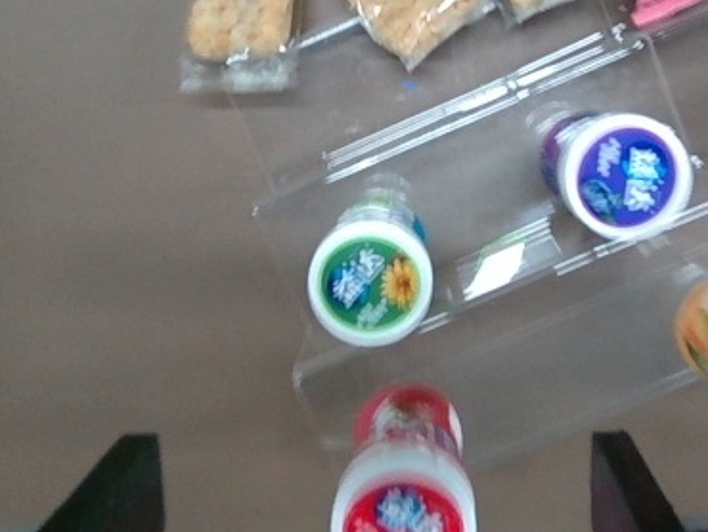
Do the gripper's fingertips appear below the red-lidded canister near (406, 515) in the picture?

no

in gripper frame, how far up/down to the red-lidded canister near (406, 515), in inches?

3.3 down

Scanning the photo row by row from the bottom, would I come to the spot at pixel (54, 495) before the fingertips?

yes

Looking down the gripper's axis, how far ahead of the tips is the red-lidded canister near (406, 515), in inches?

4.3

